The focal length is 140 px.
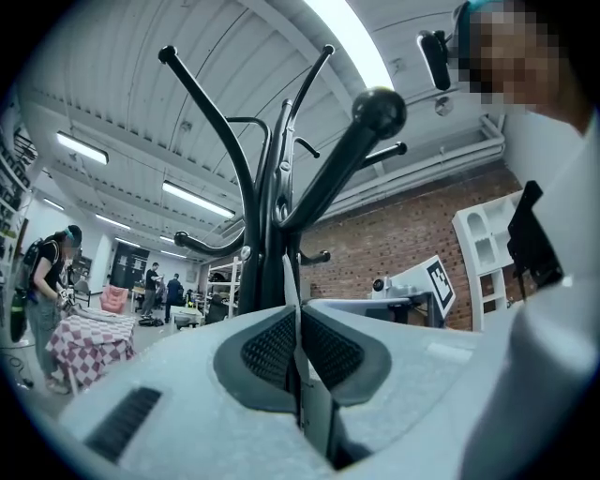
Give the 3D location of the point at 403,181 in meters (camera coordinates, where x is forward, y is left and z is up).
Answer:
(1.481, -1.296, 0.681)

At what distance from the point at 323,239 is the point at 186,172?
92.30 inches

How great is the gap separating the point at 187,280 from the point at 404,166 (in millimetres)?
6813

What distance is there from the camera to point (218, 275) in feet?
13.04

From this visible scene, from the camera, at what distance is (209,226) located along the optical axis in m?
3.47

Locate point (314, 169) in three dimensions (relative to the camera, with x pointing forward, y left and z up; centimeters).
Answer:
(188.7, -20.6, 94.0)

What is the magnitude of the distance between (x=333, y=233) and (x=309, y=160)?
1.18 meters

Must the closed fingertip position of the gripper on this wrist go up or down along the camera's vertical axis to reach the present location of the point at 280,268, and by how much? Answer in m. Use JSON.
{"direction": "up", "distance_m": 0.025}

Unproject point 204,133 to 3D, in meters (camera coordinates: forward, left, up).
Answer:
(1.279, 1.130, 1.217)

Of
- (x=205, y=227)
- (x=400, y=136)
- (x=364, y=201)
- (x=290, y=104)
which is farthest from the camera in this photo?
(x=205, y=227)

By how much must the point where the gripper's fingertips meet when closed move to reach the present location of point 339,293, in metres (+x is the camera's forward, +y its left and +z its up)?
(1.796, -0.563, -0.782)

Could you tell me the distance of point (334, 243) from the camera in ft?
7.32

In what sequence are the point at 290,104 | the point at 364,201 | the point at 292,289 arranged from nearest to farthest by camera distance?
the point at 292,289 → the point at 290,104 → the point at 364,201

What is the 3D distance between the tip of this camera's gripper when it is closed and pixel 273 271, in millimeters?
39

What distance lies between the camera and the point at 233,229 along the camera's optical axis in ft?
10.07

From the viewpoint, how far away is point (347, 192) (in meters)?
1.82

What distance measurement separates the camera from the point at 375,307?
10.6 cm

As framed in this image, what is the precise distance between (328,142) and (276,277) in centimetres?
182.4

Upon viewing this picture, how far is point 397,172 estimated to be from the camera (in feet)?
4.67

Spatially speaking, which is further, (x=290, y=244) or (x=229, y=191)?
(x=229, y=191)

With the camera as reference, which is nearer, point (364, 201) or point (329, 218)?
point (364, 201)

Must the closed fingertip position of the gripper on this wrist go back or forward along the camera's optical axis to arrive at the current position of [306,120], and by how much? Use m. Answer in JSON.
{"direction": "forward", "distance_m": 1.135}

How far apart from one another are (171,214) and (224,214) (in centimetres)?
194.9

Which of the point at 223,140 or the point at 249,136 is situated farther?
the point at 249,136

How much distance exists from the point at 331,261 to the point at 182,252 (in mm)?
5002

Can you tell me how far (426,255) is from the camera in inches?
53.05

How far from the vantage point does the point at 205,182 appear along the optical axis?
5.861ft
